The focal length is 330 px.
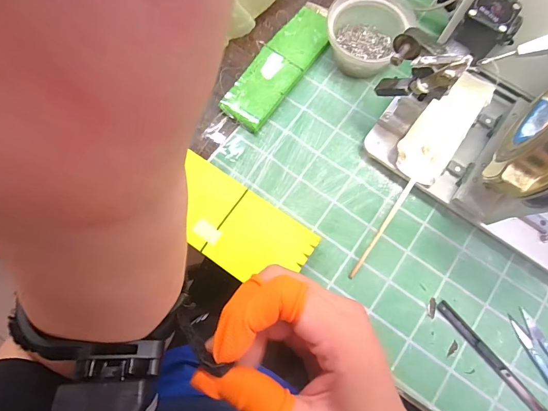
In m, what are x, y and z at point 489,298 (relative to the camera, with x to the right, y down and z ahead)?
(0.227, 0.098, 0.348)

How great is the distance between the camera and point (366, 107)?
0.409m

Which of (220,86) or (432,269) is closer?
(432,269)

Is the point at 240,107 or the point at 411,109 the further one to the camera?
the point at 240,107

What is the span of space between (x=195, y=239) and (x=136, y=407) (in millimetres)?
209

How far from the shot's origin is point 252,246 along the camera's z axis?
0.343m

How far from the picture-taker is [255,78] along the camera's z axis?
40.3 centimetres

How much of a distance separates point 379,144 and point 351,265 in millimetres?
138

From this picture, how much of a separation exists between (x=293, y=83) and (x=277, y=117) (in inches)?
1.84

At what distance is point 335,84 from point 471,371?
35.2 centimetres

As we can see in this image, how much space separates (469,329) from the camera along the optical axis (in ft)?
1.106

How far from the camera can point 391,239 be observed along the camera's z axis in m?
0.363

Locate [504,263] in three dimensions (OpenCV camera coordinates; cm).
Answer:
(25.0, 6.3, 35.6)

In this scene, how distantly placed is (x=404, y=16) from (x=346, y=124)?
0.454 ft

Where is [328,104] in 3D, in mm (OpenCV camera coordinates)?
(67, -125, 409)

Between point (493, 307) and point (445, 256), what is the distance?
68mm

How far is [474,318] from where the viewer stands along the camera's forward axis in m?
0.341

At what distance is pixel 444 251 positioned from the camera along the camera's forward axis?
36.1 cm

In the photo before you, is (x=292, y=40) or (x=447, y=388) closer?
(x=447, y=388)

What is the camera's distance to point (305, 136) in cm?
39.7

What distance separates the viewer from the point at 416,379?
0.327 metres
